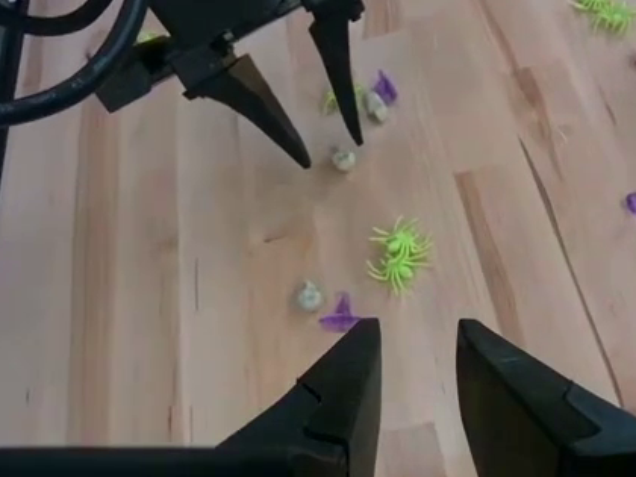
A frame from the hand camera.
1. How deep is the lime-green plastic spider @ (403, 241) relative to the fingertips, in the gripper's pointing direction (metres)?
Roughly 0.168 m.
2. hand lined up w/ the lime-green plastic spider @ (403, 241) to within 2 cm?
No.
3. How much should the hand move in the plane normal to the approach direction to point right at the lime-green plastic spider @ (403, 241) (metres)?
0.002 m to the right, 0.031 m down.
